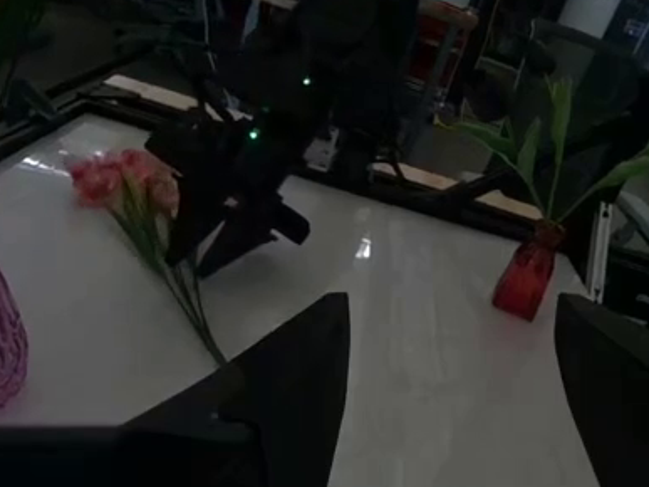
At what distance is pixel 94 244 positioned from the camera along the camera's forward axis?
1.758ft

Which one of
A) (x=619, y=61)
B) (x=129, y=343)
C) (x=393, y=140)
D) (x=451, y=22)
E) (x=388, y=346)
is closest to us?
(x=129, y=343)

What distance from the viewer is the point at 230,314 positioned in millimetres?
499

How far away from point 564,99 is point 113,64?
10.323ft

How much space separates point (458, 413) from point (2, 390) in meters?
0.329

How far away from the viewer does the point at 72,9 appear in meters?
3.913

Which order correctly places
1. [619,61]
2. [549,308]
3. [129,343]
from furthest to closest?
1. [619,61]
2. [549,308]
3. [129,343]

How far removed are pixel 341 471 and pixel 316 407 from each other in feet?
1.104

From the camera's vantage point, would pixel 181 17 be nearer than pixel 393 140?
No

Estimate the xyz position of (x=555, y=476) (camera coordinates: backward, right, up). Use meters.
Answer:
(-0.425, 0.189, -0.191)

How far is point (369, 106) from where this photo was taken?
0.704 meters

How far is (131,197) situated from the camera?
23.12 inches

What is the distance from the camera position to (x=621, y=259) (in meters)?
0.793

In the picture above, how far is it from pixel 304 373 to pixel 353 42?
456 millimetres

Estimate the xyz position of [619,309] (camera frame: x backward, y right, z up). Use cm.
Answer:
(-80.4, 46.7, -10.6)

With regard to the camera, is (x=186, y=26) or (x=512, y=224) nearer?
(x=512, y=224)

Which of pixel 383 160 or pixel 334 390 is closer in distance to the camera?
pixel 334 390

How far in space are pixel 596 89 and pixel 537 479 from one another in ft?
4.499

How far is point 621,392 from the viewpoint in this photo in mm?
75

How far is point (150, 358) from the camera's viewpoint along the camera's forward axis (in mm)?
438

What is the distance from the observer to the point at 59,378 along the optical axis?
0.404 m

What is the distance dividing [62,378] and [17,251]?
154 millimetres

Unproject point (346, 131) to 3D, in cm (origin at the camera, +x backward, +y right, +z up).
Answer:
(-76.9, 3.3, 15.8)
